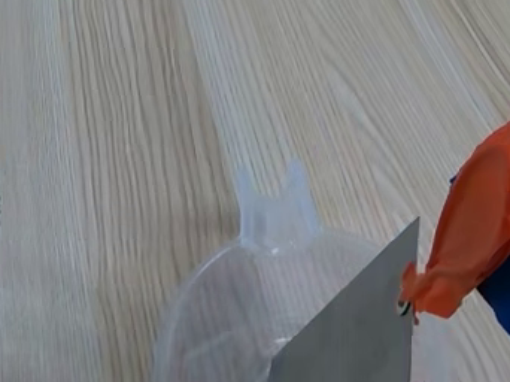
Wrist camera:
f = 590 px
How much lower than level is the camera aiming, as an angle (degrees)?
61
